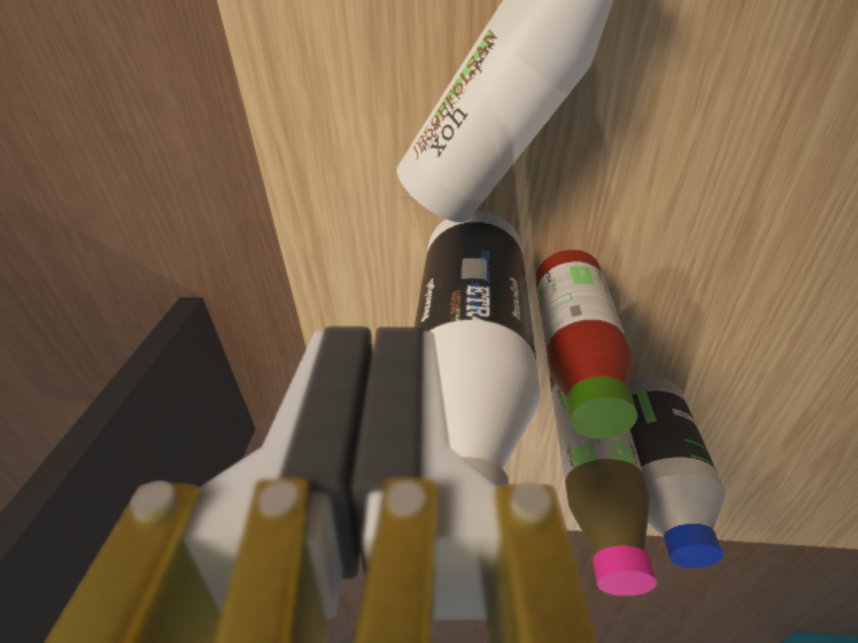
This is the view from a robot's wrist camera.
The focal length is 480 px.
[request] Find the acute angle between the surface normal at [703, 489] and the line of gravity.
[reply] 56°
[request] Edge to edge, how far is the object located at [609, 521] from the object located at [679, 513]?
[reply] 0.005 m
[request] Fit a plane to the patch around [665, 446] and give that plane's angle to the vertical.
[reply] 0°
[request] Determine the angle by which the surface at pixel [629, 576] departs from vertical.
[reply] 88°
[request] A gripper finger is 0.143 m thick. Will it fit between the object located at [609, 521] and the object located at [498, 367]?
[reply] no
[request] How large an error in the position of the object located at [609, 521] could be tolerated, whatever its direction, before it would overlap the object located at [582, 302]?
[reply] 0.051 m
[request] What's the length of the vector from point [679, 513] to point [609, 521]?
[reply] 0.061 m
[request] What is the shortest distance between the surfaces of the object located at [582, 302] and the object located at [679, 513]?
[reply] 0.090 m
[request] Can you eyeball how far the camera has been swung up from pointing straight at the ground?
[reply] 39°
